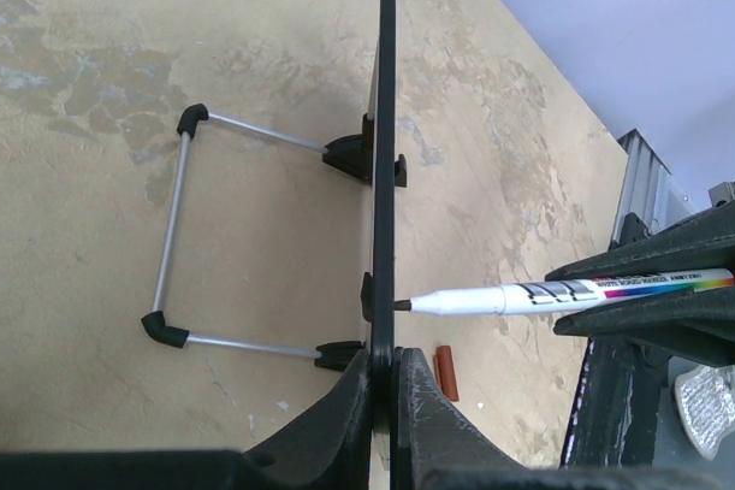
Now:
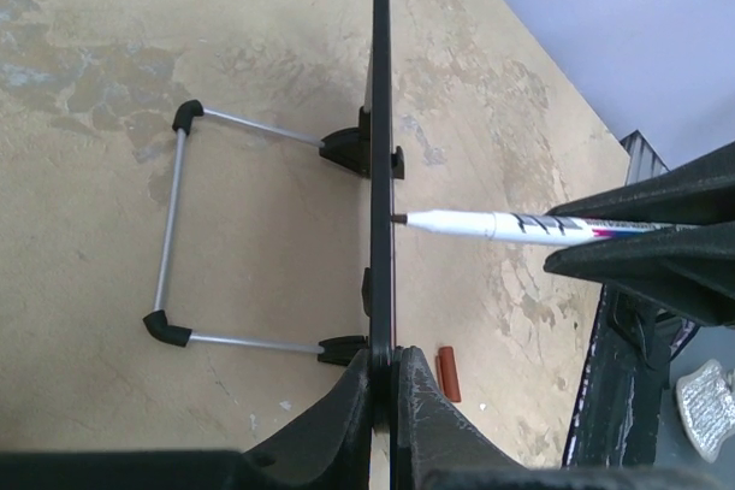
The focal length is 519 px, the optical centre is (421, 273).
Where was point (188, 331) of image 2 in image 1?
[185, 333]
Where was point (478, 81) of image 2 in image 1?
[475, 81]
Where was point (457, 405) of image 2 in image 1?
[456, 404]
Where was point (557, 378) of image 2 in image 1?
[555, 377]
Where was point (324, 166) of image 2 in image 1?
[324, 171]
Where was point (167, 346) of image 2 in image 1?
[165, 347]
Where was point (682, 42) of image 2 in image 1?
[679, 41]
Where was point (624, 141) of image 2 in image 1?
[622, 140]
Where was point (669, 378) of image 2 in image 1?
[668, 376]
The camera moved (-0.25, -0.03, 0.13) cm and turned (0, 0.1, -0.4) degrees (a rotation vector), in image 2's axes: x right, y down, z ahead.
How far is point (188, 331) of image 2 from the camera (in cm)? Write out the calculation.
In image 1: (185, 333)
Lens distortion: small
Corrected for the turn = (185, 333) rotated by (0, -0.1, 0.4) degrees = (183, 331)
Parallax in x = 183 - 188 = -5 px, too small to triangulate
Estimated depth ≈ 28.2 cm
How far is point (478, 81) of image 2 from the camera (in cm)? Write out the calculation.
In image 1: (475, 81)
Lens distortion: small
Corrected for the turn = (475, 81) rotated by (0, -0.1, 0.4) degrees = (475, 81)
Parallax in x = 475 - 478 = -3 px, too small to triangulate
Estimated depth ≈ 57.9 cm
